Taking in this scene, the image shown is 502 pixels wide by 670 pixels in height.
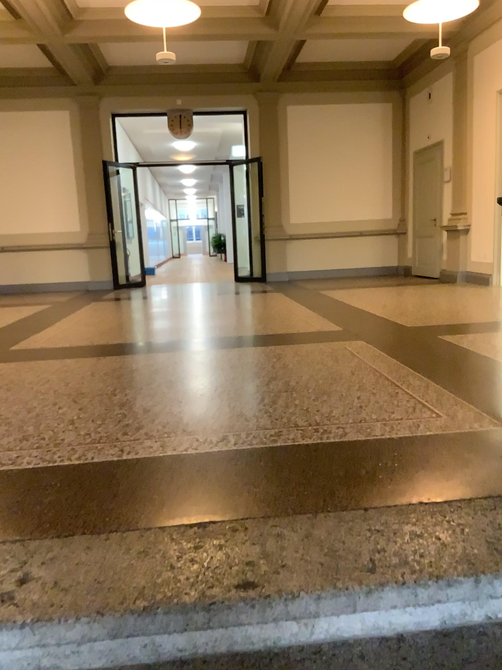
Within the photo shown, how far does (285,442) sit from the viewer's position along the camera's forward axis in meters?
2.17

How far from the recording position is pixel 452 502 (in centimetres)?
165

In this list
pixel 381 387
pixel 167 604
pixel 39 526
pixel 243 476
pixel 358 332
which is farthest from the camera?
pixel 358 332

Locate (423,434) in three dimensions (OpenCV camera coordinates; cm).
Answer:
(68, 42, 220)

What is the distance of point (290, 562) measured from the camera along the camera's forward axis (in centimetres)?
138

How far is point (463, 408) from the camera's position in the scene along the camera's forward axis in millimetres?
2500

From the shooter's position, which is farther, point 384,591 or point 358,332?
point 358,332

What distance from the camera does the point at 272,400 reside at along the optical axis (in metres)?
2.74

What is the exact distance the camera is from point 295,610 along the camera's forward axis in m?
1.27

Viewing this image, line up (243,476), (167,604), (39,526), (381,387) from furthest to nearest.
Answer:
(381,387)
(243,476)
(39,526)
(167,604)

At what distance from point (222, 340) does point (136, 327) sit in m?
0.99

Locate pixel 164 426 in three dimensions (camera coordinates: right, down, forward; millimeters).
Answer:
(-365, 424, 2398)

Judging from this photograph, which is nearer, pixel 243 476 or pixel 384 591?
pixel 384 591

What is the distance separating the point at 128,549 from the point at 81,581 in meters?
0.15

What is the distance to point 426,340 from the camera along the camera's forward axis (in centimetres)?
393

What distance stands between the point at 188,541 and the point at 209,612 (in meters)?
0.26

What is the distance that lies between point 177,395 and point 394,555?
1.67 meters

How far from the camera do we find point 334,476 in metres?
1.85

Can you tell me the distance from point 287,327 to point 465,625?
3.42 m

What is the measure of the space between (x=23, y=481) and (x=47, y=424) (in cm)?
64

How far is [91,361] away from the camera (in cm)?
375

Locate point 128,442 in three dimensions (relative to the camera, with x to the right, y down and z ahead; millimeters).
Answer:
(-486, 457, 2232)
